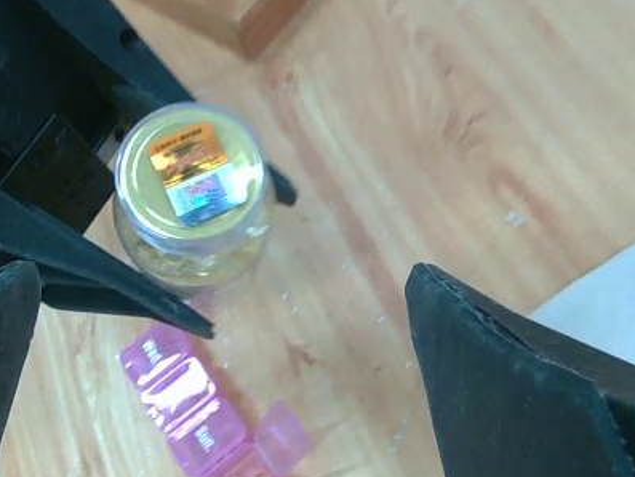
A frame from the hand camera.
### How far are the pincers' tips from the pill bottle?
Around 0.023 metres

